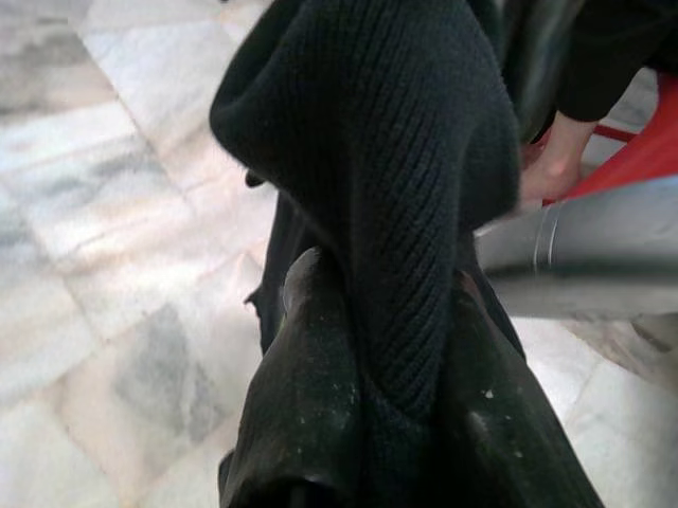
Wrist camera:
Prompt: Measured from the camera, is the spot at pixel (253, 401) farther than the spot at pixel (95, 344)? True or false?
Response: false

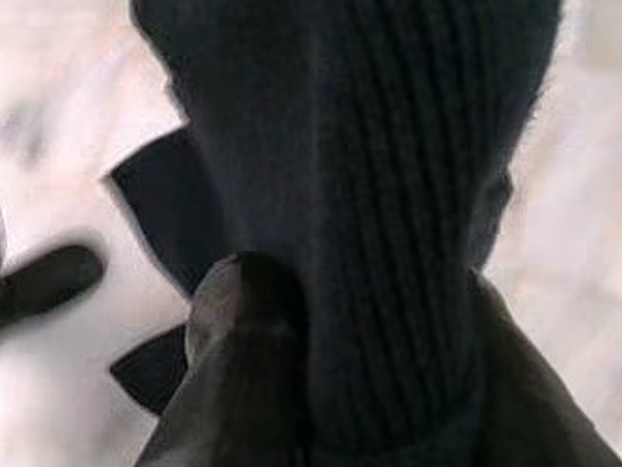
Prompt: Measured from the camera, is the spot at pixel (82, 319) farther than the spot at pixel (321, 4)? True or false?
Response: true

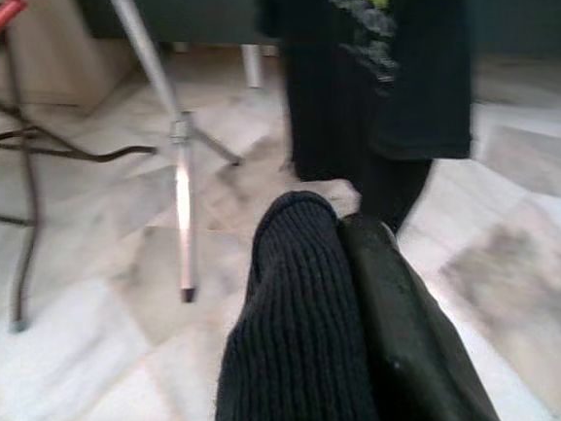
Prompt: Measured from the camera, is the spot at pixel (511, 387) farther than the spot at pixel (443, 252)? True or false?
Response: false

